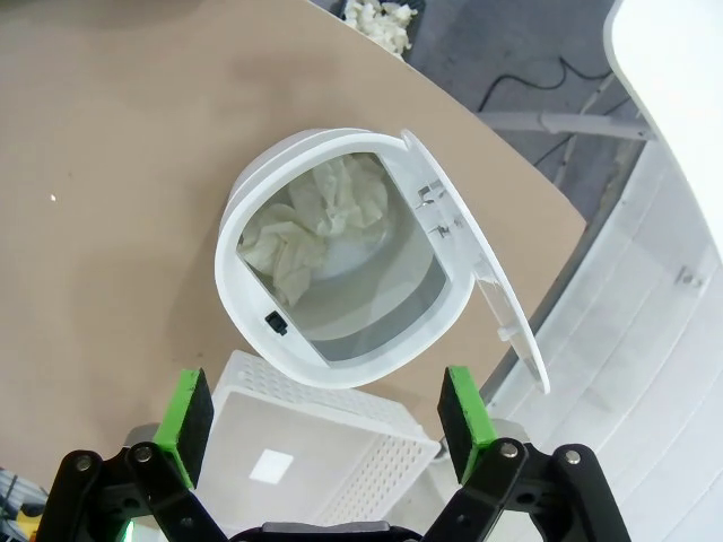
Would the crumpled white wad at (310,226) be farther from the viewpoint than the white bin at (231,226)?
Yes.

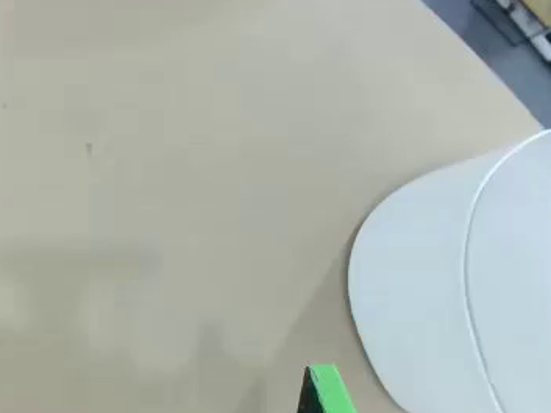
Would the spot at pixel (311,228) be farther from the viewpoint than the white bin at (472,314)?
Yes.

